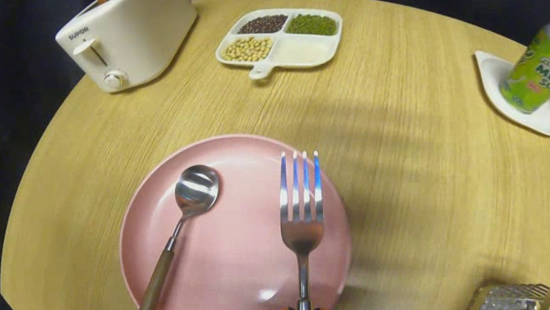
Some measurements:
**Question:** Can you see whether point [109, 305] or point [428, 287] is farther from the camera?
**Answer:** Point [109, 305].

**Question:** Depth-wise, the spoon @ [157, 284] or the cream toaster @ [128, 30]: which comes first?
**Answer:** The spoon.

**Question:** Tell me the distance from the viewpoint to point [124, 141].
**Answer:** 32.4 cm.

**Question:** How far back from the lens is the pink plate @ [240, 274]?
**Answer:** 21.2 cm.

